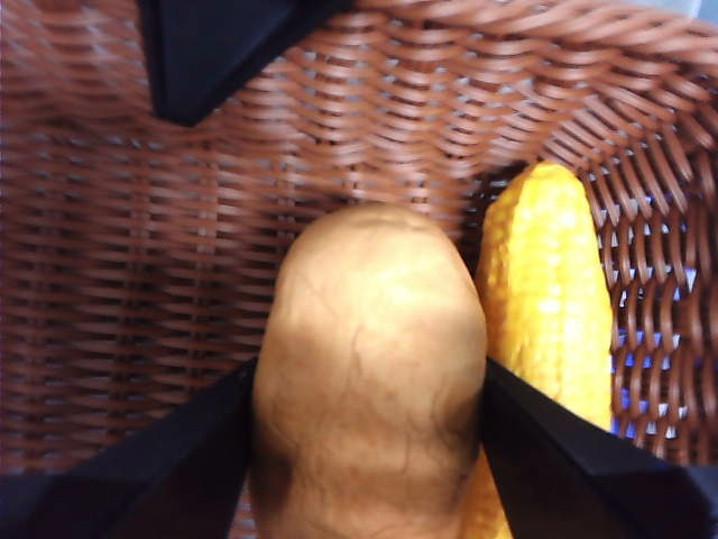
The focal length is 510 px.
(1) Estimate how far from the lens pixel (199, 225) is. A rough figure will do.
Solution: Estimated at 18 centimetres.
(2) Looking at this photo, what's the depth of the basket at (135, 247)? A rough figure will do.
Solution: 17 centimetres, roughly.
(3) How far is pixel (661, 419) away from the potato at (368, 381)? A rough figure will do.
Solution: Best guess: 12 centimetres.
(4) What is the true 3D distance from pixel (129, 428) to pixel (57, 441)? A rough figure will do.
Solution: They're about 2 centimetres apart.
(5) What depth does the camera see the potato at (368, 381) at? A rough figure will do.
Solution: That's 10 centimetres.
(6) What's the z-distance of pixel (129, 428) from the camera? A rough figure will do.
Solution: It's about 17 centimetres away.
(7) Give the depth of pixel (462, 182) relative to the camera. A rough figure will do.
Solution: It's about 19 centimetres away.
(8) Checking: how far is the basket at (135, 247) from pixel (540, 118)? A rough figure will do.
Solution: Approximately 14 centimetres.
